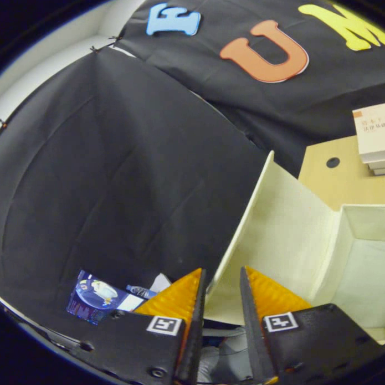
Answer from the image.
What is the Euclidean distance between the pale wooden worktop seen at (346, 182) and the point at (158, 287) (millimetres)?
1007
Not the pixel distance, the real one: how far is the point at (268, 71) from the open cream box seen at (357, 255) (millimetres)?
806
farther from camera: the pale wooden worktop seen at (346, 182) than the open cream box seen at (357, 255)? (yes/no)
Yes
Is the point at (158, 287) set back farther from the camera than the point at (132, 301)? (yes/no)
Yes
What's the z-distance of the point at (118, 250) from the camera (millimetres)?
788
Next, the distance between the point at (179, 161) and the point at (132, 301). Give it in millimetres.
764
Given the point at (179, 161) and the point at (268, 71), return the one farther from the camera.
point at (179, 161)
